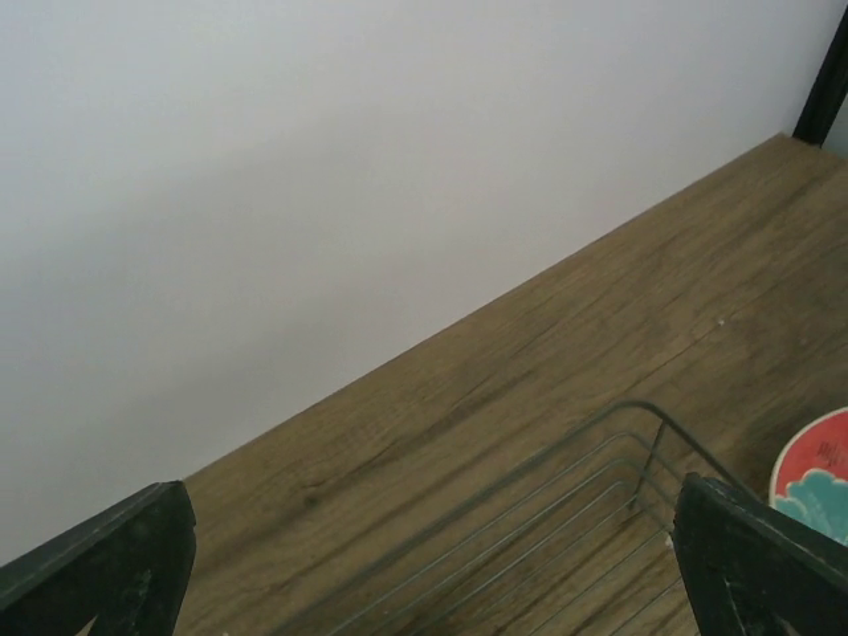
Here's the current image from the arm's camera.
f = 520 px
> Work out where to send the fingers, relative to themselves, to reach the dish rack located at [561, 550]. [cm] A rough figure will do. Use signs: + is right and down and forward.
(+10, +26, +22)
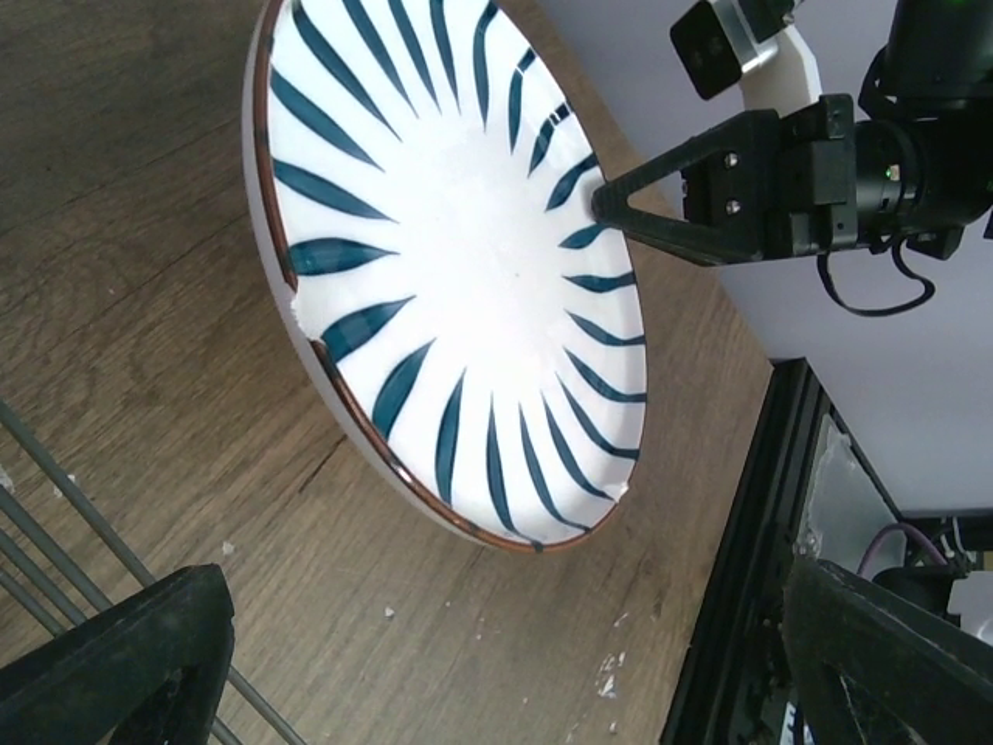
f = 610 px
> Work out where to send the fingers, relative to themselves, to reach the striped plate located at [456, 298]. [cm] A rough figure will do. Count right and down and forward as positive.
(-2, -1, +11)
